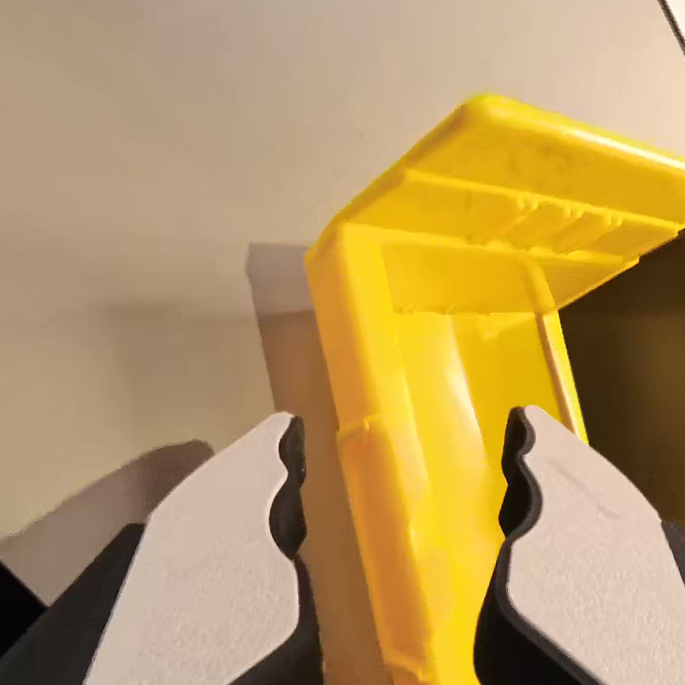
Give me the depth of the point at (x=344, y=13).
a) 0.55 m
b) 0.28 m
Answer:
b
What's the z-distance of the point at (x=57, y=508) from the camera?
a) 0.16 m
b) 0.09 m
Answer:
a
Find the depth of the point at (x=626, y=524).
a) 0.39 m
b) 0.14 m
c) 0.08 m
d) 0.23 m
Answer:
c
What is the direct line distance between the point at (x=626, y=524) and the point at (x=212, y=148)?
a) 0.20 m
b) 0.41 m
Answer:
a
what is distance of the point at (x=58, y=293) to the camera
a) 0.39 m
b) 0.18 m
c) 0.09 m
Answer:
b
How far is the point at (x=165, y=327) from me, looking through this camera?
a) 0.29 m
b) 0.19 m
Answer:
b
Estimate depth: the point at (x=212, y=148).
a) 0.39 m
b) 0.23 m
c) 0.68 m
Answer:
b
